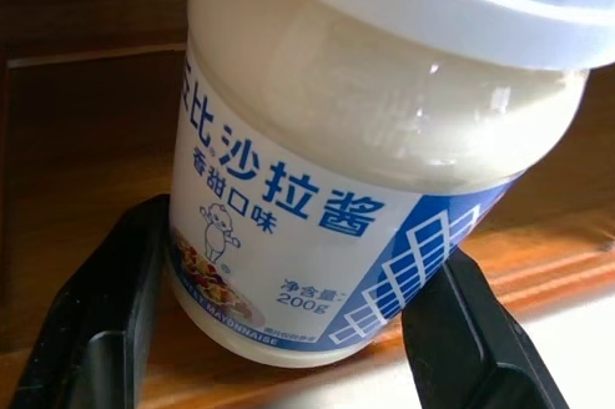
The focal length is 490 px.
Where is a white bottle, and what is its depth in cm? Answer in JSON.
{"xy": [397, 40], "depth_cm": 5.3}
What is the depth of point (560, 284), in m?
0.148
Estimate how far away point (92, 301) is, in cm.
7.2
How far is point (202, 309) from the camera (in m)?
0.091
